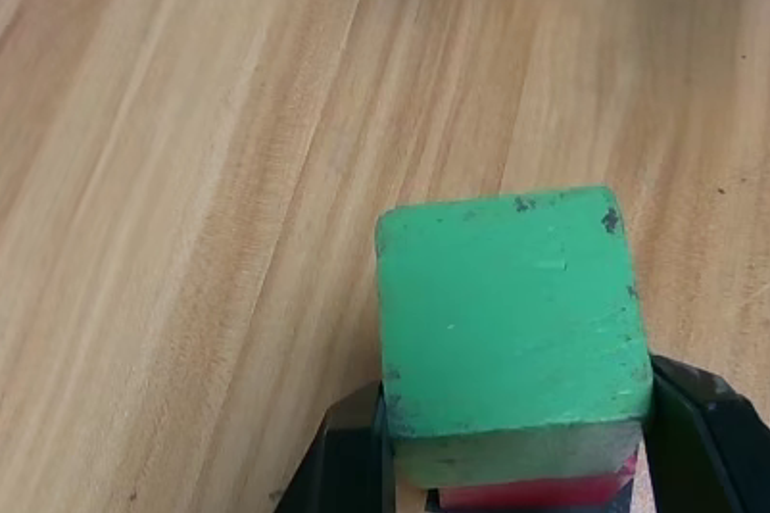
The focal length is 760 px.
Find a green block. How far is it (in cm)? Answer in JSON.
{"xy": [517, 364], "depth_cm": 11.6}
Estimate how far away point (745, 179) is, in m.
0.218
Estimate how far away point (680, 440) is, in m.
0.103
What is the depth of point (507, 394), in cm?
11.4
